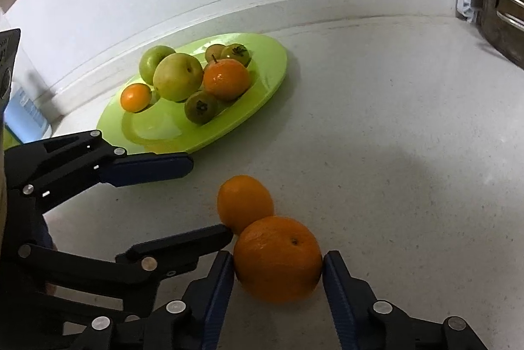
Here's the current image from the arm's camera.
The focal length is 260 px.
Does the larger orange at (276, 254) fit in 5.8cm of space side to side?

Yes.

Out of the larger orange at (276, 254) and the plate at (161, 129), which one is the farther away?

plate

